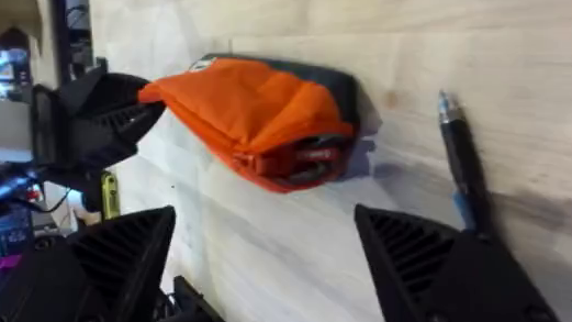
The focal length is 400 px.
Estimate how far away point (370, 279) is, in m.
0.288
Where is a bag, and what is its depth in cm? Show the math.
Pixel: (268, 109)
Opposite edges: (169, 108), (353, 138)
Size in the image = sqrt((353 - 169)^2 + (138 - 108)^2) = 186 px
Real size: about 13.6 cm
Distance from the camera = focal length * real size / size in the image = 400 * 13.6 / 186 = 29.2 cm
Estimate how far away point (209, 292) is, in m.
0.528
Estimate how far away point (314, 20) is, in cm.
30.0
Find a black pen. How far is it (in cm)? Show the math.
Pixel: (463, 157)
Opposite edges: (451, 169), (479, 161)
Size in the image = sqrt((479 - 451)^2 + (169 - 161)^2) = 29 px
Real size: about 1.5 cm
Distance from the camera = focal length * real size / size in the image = 400 * 1.5 / 29 = 20.7 cm
